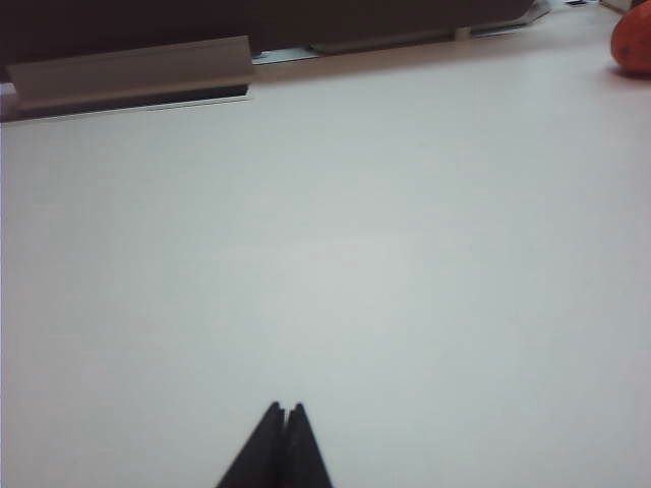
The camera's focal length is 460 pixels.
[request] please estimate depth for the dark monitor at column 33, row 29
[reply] 704 millimetres.
